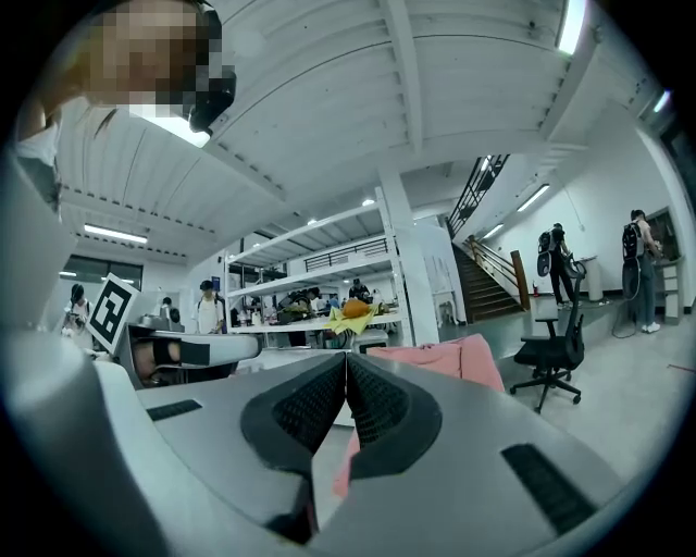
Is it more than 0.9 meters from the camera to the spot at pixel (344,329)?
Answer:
Yes.
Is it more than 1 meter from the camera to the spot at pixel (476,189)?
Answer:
Yes.
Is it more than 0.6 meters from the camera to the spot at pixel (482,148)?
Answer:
Yes.
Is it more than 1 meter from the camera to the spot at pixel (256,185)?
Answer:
Yes.
